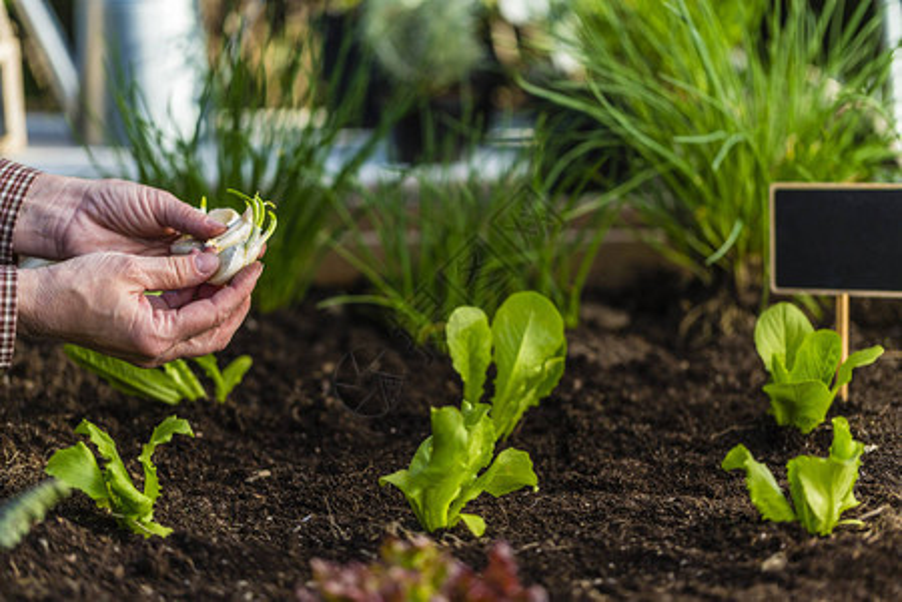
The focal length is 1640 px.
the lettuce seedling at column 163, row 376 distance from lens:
130.9 centimeters.
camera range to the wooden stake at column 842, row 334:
126.2 centimeters.
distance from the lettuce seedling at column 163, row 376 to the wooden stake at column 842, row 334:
53.4 centimeters.
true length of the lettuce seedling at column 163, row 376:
13.7 centimeters.
